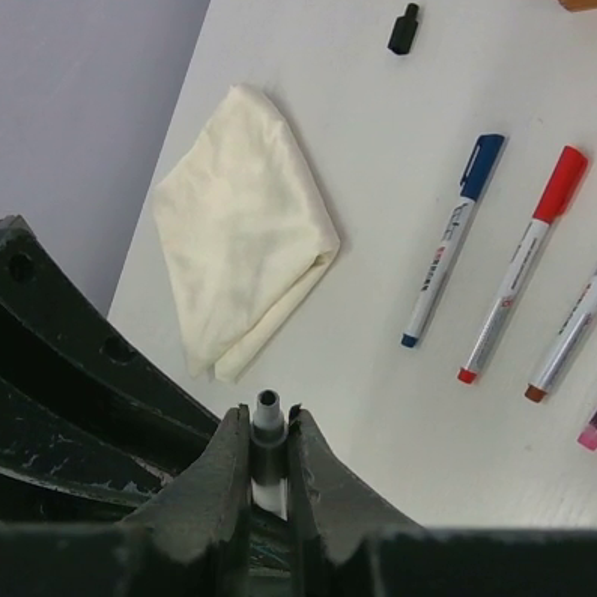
[request] Which image direction, right or left, takes a centred tool toward the red-capped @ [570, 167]?
[reply] right
[request] If an object sitting exactly at the photo's centre swapped places with the red-capped, which way would the red-capped move, left or right?
[reply] left
